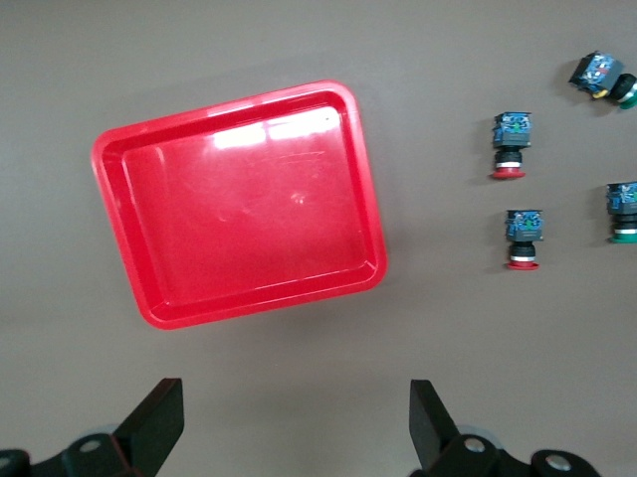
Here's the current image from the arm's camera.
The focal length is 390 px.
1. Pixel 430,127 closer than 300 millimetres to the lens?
no
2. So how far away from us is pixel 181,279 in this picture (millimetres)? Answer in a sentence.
Its depth is about 526 millimetres.
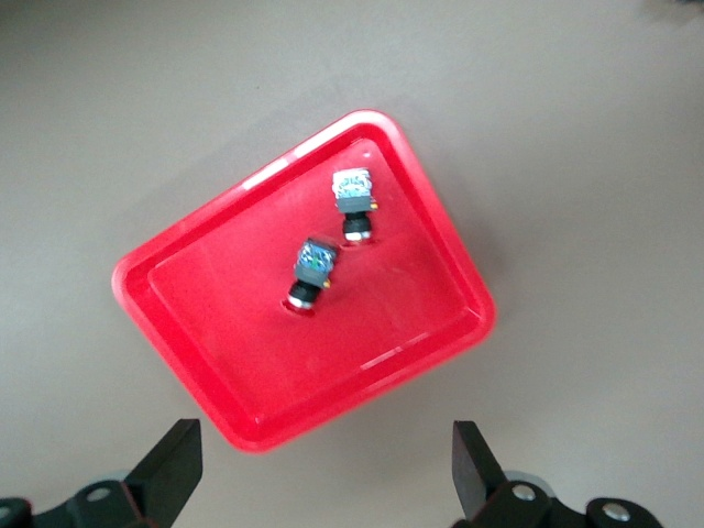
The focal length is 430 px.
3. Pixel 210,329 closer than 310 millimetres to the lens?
no
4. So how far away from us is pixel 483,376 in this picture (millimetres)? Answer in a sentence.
Its depth is about 477 millimetres.
